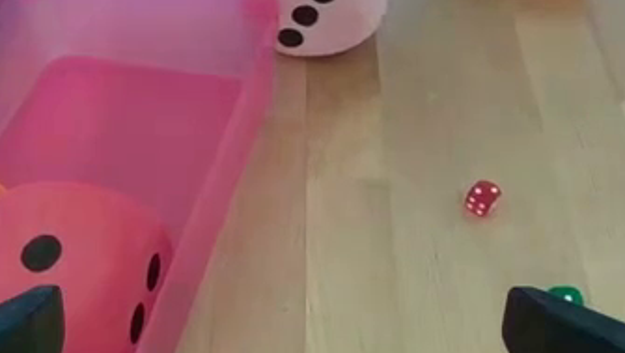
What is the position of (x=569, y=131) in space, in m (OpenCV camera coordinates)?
(0.153, -0.026, 0.394)

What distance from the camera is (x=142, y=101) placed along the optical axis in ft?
1.324

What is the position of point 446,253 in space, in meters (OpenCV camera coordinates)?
(0.071, 0.042, 0.339)

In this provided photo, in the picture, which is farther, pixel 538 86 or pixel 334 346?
pixel 538 86

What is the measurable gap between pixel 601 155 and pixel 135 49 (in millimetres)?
303

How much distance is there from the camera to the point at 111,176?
366 millimetres

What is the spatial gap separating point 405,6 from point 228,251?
0.787 feet

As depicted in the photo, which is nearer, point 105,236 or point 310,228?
point 105,236

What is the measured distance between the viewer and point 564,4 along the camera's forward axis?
0.465 metres

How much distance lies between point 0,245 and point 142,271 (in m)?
0.060

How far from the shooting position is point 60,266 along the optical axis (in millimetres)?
227

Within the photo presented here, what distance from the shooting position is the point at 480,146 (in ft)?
1.268

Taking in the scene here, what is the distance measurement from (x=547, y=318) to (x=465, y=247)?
0.246 metres

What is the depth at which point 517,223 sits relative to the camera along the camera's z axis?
0.352 metres

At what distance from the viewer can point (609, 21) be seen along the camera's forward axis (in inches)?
17.84

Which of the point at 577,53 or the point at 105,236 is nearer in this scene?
the point at 105,236

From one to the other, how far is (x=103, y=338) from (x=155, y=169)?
0.161m

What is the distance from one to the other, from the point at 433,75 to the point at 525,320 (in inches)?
13.06

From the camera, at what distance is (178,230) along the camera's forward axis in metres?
0.342

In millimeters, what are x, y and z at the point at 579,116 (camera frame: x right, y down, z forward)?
(161, -36, 401)

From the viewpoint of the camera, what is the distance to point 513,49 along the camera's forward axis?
0.438m
